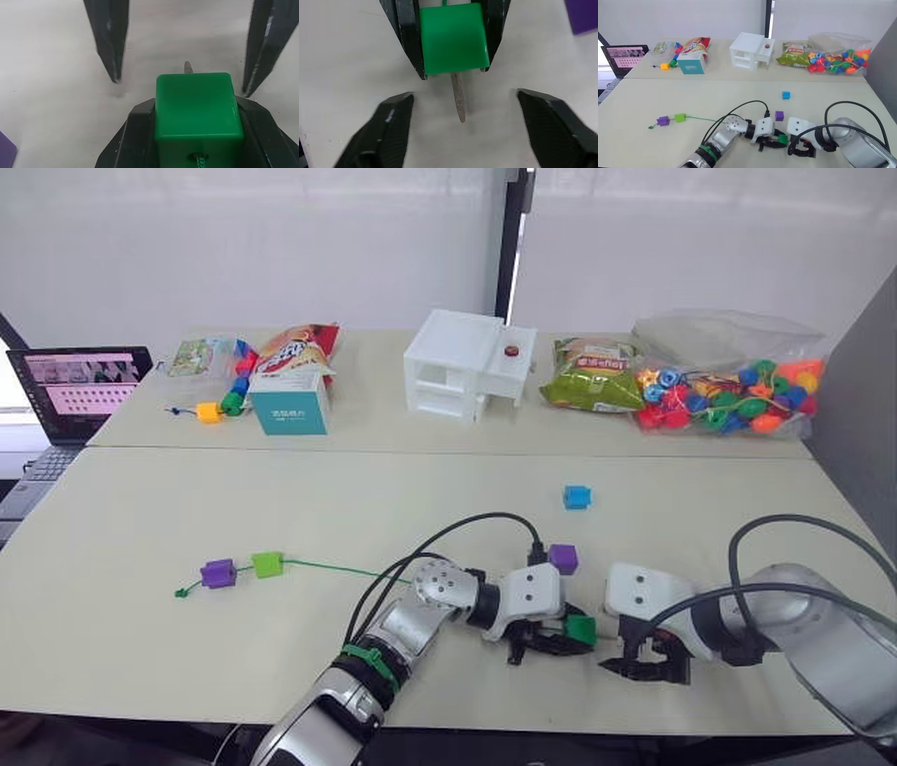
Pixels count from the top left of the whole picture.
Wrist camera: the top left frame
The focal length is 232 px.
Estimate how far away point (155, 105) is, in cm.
8.0
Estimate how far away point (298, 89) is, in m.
0.115
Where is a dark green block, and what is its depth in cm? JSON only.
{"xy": [198, 118], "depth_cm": 7.4}
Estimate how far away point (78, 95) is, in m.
0.123
